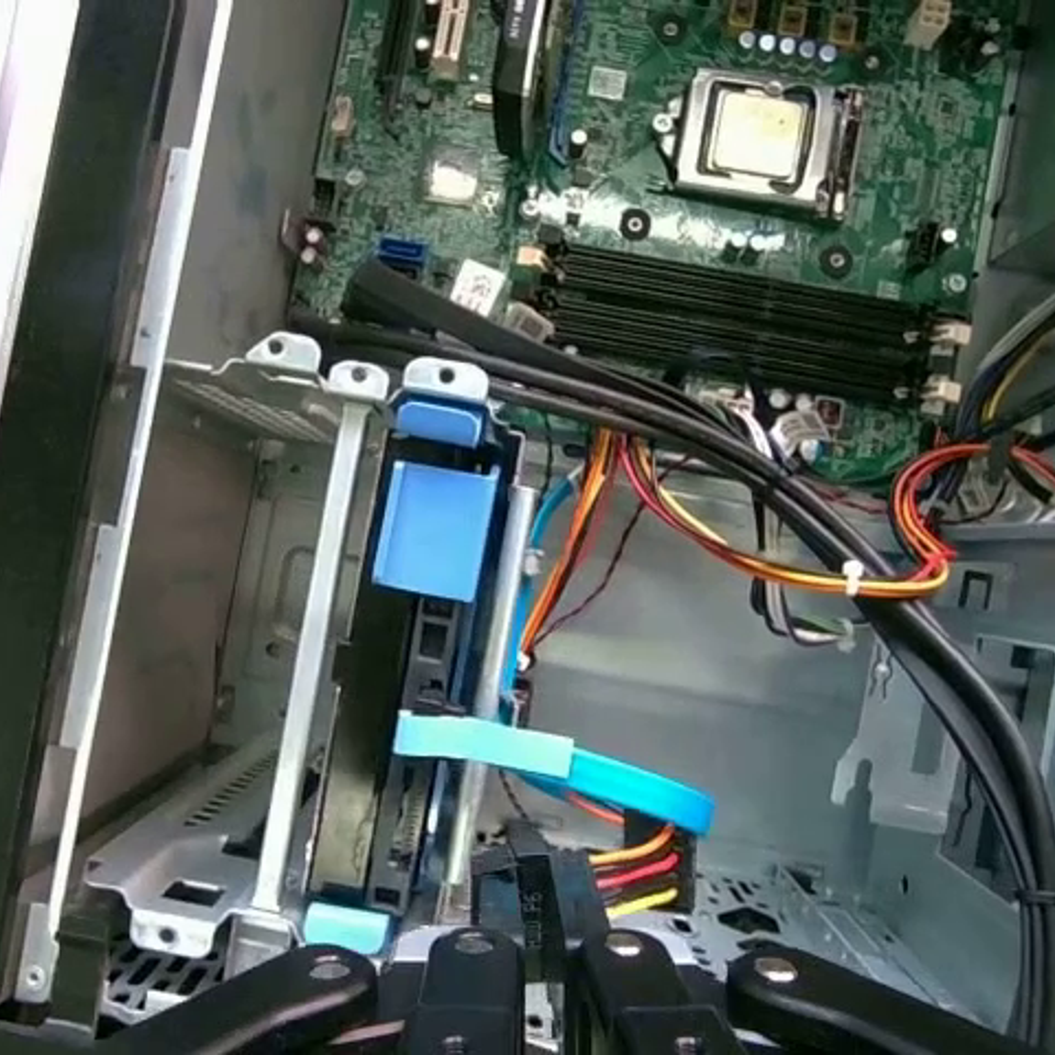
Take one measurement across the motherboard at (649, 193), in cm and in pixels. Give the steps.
Actual size ≈ 24.7 cm
Opposite edges: (322, 138), (976, 249)
Apparent size = √((976 - 322)² + (249 - 138)²) = 663 px
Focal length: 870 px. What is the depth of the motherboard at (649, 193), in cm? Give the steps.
Depth = focal length × actual size / apparent size = 870 × 24.7 / 663 = 32.4 cm
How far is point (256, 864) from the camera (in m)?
0.212
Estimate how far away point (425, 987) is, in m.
0.101
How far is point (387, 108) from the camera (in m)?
0.320
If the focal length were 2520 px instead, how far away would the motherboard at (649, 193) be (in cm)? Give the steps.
Depth = focal length × actual size / apparent size = 2520 × 24.7 / 663 = 93.9 cm
